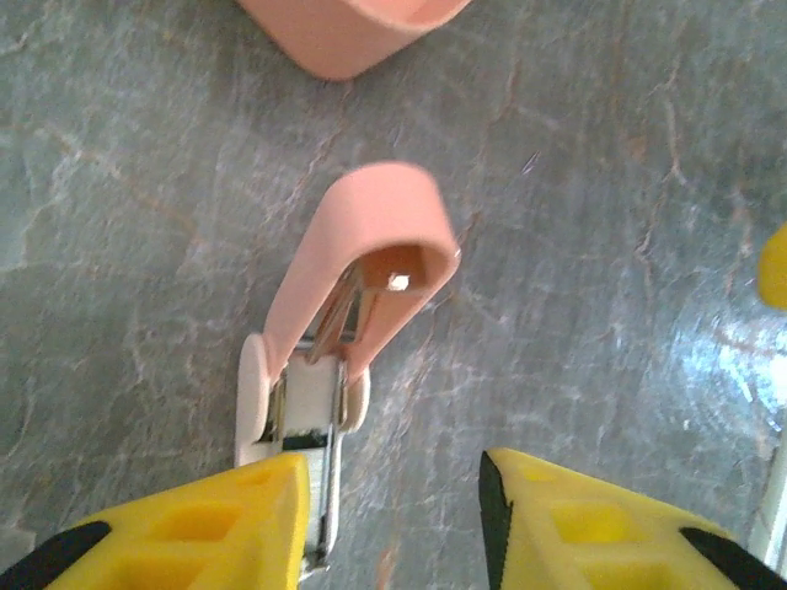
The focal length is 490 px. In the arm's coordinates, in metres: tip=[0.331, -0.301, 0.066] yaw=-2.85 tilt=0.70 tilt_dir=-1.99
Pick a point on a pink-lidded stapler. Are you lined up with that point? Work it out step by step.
Pink-lidded stapler: at (381, 205)
Where the gripper would land if lowered straight down: (335, 441)
Error right in the picture ≈ -0.011 m (as if seen from straight overhead; perspective puts the point's pixel right of the landing spot)
Error up in the picture ≈ 0.047 m
Picture right, in the arm's axes = (cos(yaw), sin(yaw)) = (cos(-2.85), sin(-2.85)) = (-0.958, -0.287)
Picture up, in the arm's axes = (-sin(yaw), cos(yaw)) = (0.287, -0.958)
Move = error right × picture right + error up × picture up = -0.011 × (-0.958, -0.287) + 0.047 × (0.287, -0.958) = (0.024, -0.042) m
Goal = tip + move = (0.331, -0.301) + (0.024, -0.042) = (0.355, -0.343) m
Distance to move = √(0.024² + (-0.042)²) = 0.048 m
Lined up (within 0.02 m)? 0.048 ≥ 0.02, so no
